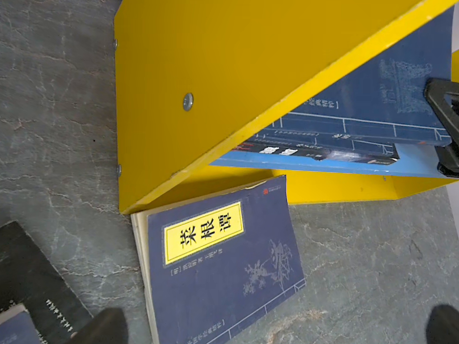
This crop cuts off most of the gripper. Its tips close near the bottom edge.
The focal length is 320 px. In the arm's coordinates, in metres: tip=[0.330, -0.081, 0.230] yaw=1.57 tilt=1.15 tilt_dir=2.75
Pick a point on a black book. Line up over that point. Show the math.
Black book: pixel (0, 275)
Going straight down, the gripper lands at: (77, 342)
Gap right in the image: about -0.060 m
Gap up in the image: about 0.035 m
Image right, in the arm's axes = (cos(yaw), sin(yaw)) = (cos(1.57), sin(1.57)) = (0.001, 1.000)
Image up, in the arm's axes = (-sin(yaw), cos(yaw)) = (-1.000, 0.001)
Move = gap right * image right + gap up * image up = -0.060 * (0.001, 1.000) + 0.035 * (-1.000, 0.001) = (-0.035, -0.060) m
Goal = tip + move = (0.330, -0.081) + (-0.035, -0.060) = (0.295, -0.141) m
Distance to move = sqrt((-0.035)^2 + (-0.060)^2) = 0.069 m
Lined up already (within 0.02 m)? 0.069 >= 0.02, so no
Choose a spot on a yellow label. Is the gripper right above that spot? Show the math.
Yellow label: pixel (191, 236)
Going straight down, the gripper lands at: (77, 342)
Gap right in the image: about 0.064 m
Gap up in the image: about 0.078 m
Image right, in the arm's axes = (cos(yaw), sin(yaw)) = (cos(1.57), sin(1.57)) = (0.001, 1.000)
Image up, in the arm's axes = (-sin(yaw), cos(yaw)) = (-1.000, 0.001)
Move = gap right * image right + gap up * image up = 0.064 * (0.001, 1.000) + 0.078 * (-1.000, 0.001) = (-0.078, 0.064) m
Goal = tip + move = (0.330, -0.081) + (-0.078, 0.064) = (0.252, -0.017) m
Distance to move = sqrt((-0.078)^2 + 0.064^2) = 0.101 m
Lined up (within 0.02 m)? 0.101 >= 0.02, so no
